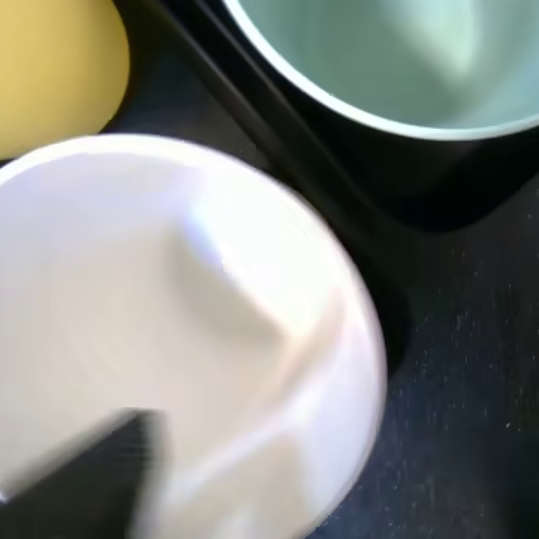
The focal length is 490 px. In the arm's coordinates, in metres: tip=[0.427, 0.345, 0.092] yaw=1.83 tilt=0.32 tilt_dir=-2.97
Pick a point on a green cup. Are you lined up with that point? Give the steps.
Green cup: pixel (448, 60)
Going straight down, the gripper lands at: (322, 330)
Error right in the image ≈ 0.039 m
Error up in the image ≈ 0.092 m
Image right, in the arm's axes = (cos(yaw), sin(yaw)) = (cos(1.83), sin(1.83)) = (-0.256, 0.967)
Image up, in the arm's axes = (-sin(yaw), cos(yaw)) = (-0.967, -0.256)
Move = error right * image right + error up * image up = 0.039 * (-0.256, 0.967) + 0.092 * (-0.967, -0.256) = (-0.099, 0.014) m
Target = tip + move = (0.427, 0.345) + (-0.099, 0.014) = (0.328, 0.359) m
Distance to move = sqrt((-0.099)^2 + 0.014^2) = 0.100 m
Lined up (within 0.02 m)? 0.100 >= 0.02, so no
